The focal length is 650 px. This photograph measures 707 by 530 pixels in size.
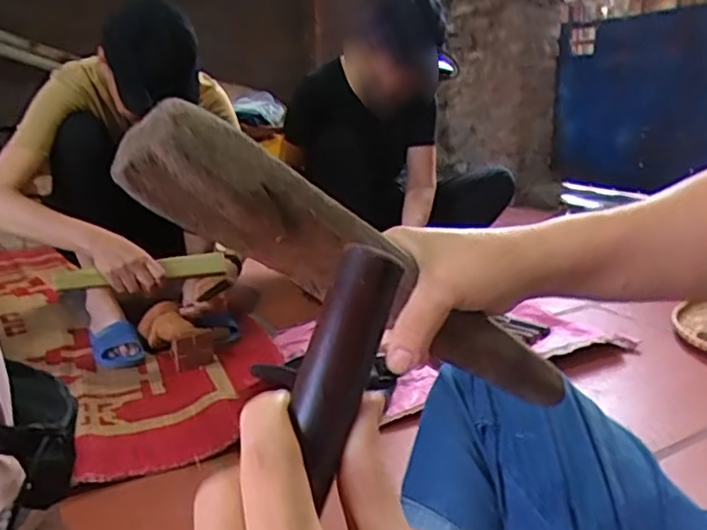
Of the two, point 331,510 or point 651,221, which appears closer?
point 331,510

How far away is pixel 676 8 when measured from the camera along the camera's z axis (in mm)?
2221

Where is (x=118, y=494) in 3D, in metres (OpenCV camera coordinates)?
(-0.312, 0.305, 0.866)

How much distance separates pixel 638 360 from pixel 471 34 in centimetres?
192.4

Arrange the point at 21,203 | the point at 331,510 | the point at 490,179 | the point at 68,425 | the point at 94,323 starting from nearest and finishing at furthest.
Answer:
the point at 331,510
the point at 68,425
the point at 21,203
the point at 94,323
the point at 490,179

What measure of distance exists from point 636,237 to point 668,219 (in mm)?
28

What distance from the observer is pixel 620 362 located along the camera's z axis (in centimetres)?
122.8

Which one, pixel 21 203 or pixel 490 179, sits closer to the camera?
pixel 21 203

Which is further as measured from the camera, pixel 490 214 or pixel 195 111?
pixel 490 214

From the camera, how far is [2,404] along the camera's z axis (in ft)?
1.875

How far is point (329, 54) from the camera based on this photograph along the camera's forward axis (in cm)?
249.8

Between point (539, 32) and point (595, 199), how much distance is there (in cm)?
83.6

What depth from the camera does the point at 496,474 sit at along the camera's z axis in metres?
0.518

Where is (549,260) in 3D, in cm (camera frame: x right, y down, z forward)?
(11.1, -0.3, 36.9)

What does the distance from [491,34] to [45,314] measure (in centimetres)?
204.0

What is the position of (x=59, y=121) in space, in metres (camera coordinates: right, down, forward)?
(-0.523, -0.254, 1.158)

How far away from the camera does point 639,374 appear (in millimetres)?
1202

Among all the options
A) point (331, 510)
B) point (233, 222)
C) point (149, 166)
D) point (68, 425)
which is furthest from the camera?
point (68, 425)

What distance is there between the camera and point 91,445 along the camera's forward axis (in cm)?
95.4

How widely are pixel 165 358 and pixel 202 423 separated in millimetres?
282

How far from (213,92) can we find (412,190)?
580 millimetres

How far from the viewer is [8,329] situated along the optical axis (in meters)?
1.409

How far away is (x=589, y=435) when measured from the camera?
51.9 cm
